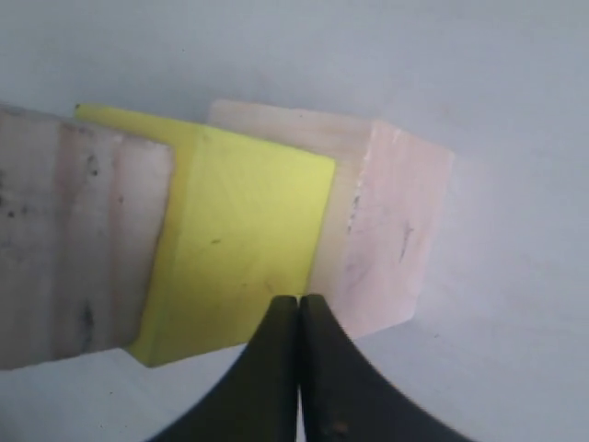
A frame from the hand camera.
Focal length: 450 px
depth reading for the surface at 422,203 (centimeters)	19
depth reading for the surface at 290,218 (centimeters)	14
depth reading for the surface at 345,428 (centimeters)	6
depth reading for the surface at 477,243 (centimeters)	20
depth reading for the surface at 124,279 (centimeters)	10
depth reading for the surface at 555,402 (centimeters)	18
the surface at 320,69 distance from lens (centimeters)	26
